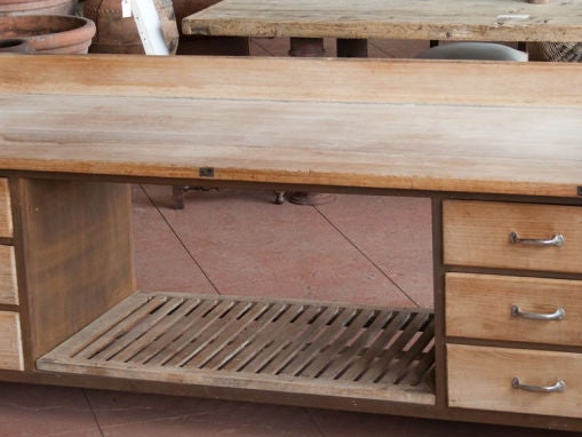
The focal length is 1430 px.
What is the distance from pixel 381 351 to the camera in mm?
3823

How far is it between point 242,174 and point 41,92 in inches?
43.0

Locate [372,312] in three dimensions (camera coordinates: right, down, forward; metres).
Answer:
(0.23, 0.27, 4.12)

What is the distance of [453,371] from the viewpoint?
3.44 meters

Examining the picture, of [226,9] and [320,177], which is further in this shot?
[226,9]

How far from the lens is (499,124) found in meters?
3.66

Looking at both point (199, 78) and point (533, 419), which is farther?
point (199, 78)

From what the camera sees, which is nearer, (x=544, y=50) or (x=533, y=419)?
(x=533, y=419)

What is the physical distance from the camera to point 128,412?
394 cm

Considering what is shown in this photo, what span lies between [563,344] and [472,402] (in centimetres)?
27

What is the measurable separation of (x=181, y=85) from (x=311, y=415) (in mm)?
1013

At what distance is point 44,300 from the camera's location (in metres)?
3.83

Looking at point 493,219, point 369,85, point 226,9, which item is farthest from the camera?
point 226,9

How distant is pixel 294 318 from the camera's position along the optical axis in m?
4.10

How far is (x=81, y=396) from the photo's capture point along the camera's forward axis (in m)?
4.06

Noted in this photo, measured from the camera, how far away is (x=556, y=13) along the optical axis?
5148 mm

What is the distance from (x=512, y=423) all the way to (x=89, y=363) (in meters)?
1.12

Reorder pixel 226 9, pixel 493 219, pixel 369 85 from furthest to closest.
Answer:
pixel 226 9
pixel 369 85
pixel 493 219

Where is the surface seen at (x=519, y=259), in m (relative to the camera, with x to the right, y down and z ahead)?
(0.53, 0.09, 3.31)

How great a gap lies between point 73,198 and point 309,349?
78 cm

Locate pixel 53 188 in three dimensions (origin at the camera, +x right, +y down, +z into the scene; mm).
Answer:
(-642, -82, 3851)

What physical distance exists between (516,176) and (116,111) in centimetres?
128

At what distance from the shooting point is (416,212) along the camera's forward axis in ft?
18.0
